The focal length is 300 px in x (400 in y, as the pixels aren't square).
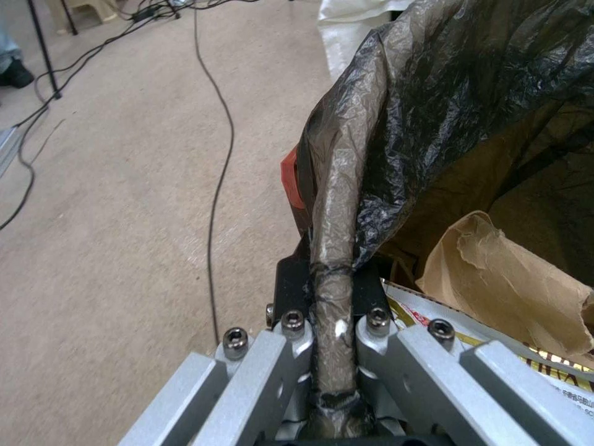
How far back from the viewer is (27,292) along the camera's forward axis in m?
0.727

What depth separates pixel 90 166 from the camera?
972 mm

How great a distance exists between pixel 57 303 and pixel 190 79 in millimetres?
778

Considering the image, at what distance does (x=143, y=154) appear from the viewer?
97.2 cm

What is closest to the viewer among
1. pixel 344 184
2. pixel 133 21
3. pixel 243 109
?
pixel 344 184

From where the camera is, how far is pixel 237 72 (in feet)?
3.896

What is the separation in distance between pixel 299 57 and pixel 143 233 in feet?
2.513

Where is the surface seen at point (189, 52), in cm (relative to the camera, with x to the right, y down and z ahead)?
(-48.2, -57.3, 134.9)

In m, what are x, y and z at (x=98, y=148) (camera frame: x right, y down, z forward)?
(-0.678, -0.193, 1.025)

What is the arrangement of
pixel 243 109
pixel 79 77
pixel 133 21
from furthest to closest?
pixel 133 21, pixel 79 77, pixel 243 109

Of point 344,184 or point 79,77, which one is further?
point 79,77

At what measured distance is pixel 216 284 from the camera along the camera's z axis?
669mm

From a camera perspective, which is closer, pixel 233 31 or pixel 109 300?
pixel 109 300

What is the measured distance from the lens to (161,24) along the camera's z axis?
62.42 inches

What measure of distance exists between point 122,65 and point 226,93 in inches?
24.34

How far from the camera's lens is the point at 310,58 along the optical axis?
116.7cm

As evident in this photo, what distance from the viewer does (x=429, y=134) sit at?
0.159 metres

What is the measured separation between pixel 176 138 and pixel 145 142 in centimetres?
10.9

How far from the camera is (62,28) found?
5.700 feet

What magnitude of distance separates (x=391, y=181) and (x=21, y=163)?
1.340 metres

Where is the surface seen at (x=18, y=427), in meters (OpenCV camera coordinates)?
(-0.516, 0.284, 0.556)

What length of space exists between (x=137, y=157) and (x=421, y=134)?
39.50 inches
